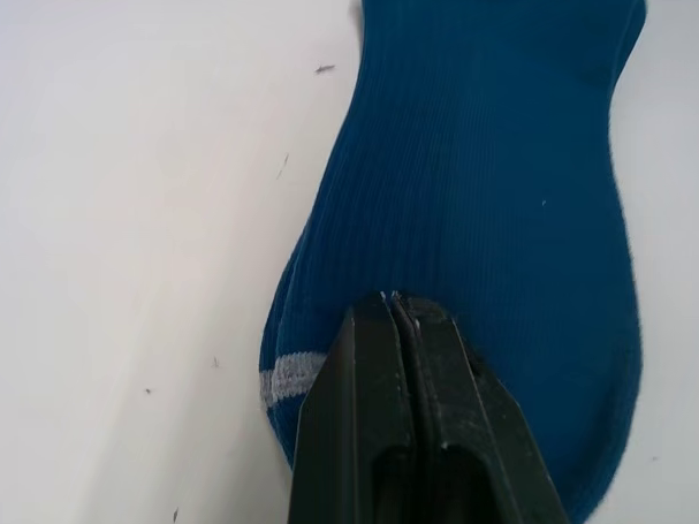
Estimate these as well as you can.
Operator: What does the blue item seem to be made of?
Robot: Ribbed knit fabric
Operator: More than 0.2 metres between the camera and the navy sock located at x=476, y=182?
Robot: No.
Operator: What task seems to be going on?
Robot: The gripper seems to be picking up or handling a sock.
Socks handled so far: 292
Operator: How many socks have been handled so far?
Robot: 292 socks
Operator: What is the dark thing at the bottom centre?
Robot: The gripper's jaws
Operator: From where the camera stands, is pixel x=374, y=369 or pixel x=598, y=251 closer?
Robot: Pixel x=374, y=369.
